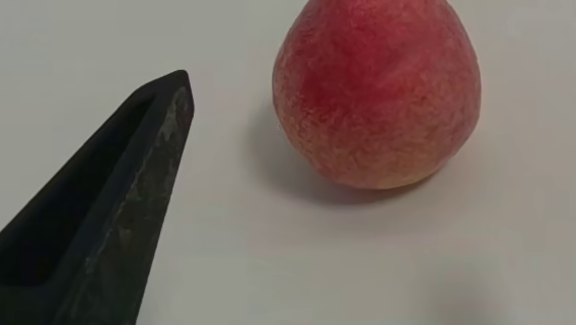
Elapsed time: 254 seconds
**The surface at <184, 172> vs the surface at <351, 215>, which is nearer the lens?**
The surface at <351, 215>.

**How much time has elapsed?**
254 seconds

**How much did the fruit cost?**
The photo can't tell.

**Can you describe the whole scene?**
A reddish-pink fruit that looks like a peach rests on a plain, pale surface, casting a soft shadow. A dark, pointed gripper finger reaches in from the lower left.

**In this picture, how far from the camera is the peach at <378, 75>?**
0.196 meters.

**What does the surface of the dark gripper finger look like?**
Scuffed and worn

